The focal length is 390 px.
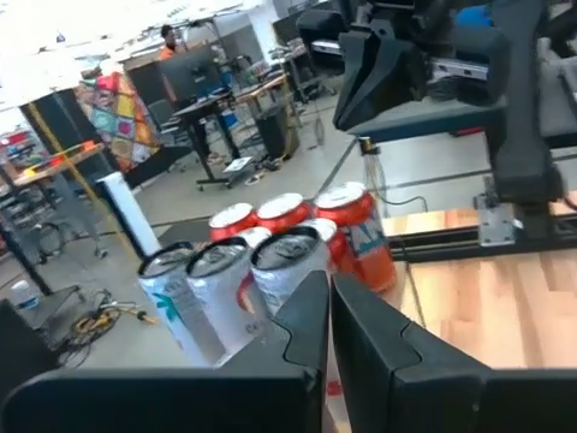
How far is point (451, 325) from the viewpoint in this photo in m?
0.550

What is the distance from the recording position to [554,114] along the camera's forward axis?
88.7 centimetres

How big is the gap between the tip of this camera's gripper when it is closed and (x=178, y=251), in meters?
0.260

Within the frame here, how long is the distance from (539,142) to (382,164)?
2986mm

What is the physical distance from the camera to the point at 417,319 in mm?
583

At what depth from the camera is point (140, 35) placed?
206.28 inches

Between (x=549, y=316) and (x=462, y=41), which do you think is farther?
(x=549, y=316)

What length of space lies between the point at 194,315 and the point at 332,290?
0.254 meters

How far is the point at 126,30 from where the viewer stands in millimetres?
5232

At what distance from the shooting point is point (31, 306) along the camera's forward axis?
3.037m

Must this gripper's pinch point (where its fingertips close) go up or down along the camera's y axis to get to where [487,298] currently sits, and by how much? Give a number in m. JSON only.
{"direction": "down", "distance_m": 0.102}

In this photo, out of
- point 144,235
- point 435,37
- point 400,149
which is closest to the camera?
point 435,37

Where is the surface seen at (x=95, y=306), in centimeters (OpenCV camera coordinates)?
(-147.4, 68.4, 297.1)

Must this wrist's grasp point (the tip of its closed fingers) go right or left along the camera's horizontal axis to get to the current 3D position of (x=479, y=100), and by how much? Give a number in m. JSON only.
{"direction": "right", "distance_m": 0.141}

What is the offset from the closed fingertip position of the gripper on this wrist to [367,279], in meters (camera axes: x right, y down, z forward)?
(0.073, 0.048, 0.308)

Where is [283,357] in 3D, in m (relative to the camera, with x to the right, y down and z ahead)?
(-0.001, 0.022, 0.060)

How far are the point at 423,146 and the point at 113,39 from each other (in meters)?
4.290

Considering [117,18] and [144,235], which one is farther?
[117,18]

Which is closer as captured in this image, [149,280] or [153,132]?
[149,280]

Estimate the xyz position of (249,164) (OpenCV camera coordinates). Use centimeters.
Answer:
(-44.2, -59.2, 443.3)

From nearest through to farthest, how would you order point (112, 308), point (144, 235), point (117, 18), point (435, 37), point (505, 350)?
point (435, 37), point (505, 350), point (144, 235), point (112, 308), point (117, 18)

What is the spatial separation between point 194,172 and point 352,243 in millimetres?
5117

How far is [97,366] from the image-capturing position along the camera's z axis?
2283 millimetres

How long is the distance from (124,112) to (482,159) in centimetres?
460.1

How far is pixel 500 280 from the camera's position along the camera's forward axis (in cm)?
59.0

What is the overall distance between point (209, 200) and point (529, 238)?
377.6cm

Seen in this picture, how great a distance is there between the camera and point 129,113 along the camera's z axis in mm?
5432
